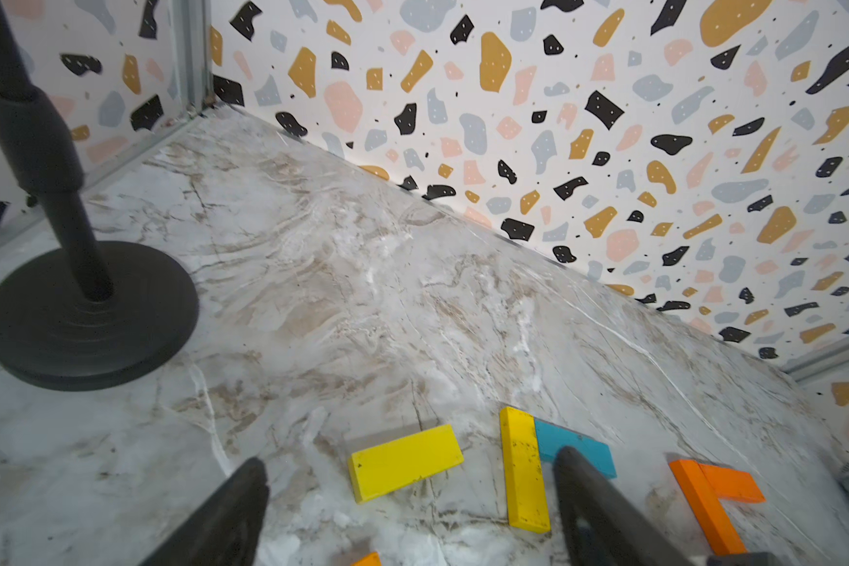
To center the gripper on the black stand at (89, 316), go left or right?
left

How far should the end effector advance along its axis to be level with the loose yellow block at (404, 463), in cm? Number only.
10.0

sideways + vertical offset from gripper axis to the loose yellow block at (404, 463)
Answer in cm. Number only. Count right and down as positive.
[0.5, 13.4]

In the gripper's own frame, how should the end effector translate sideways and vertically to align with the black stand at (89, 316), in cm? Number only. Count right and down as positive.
[-20.6, 2.8]

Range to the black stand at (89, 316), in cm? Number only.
21.8

